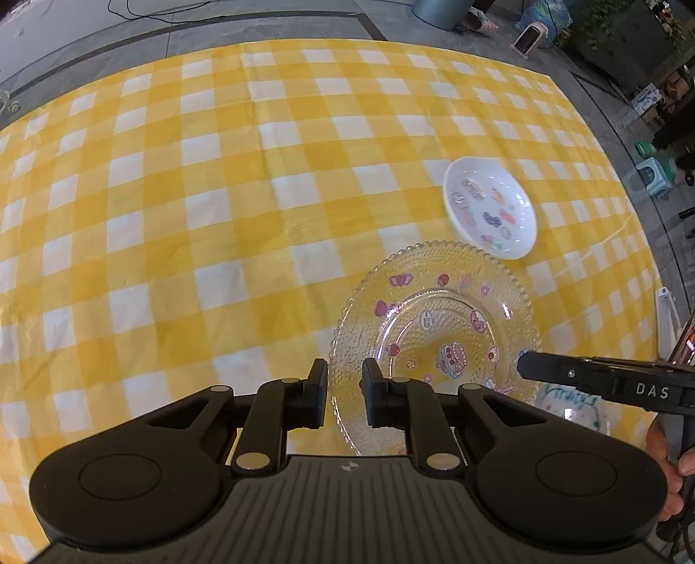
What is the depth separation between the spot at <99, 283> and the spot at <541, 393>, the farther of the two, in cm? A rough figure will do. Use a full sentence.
The distance from the camera to the spot at <541, 393> minus the distance to the spot at <99, 283> comes out to 4 cm.
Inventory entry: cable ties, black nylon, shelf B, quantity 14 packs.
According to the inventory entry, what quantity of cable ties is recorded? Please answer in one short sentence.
The recorded quantity of cable ties is 14 packs.
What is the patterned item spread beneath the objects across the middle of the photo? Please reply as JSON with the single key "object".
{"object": "tablecloth"}
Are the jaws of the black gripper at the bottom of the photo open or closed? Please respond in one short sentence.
The jaws of the black gripper are open.
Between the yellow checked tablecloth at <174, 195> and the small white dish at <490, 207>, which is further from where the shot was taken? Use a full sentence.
Comparing the small white dish at <490, 207> with the yellow checked tablecloth at <174, 195>, the object at greater depth is the small white dish.
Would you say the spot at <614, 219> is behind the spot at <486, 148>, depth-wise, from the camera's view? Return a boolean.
true
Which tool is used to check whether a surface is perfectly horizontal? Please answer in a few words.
A spirit level
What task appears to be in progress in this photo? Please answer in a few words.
Handling plates on a table
